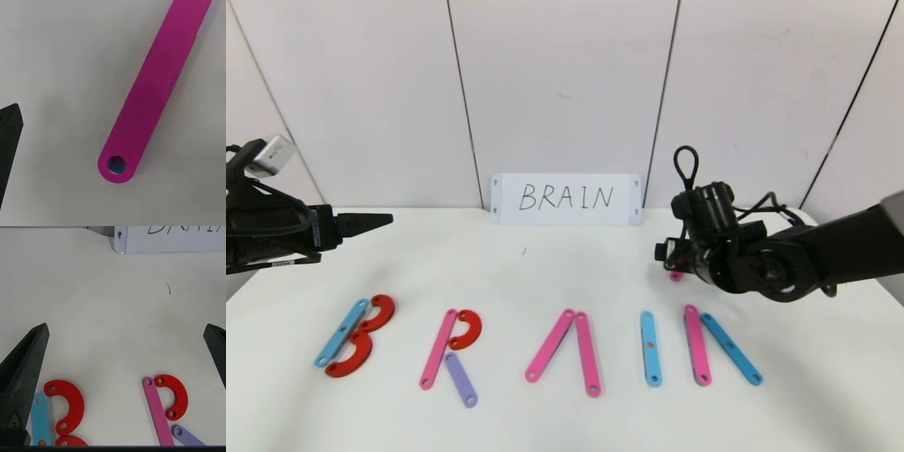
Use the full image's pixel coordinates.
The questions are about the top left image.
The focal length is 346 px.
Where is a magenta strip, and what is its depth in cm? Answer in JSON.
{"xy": [159, 73], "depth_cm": 18.0}
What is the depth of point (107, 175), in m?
0.170
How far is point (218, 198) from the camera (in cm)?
18.2
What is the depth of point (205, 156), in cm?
18.6
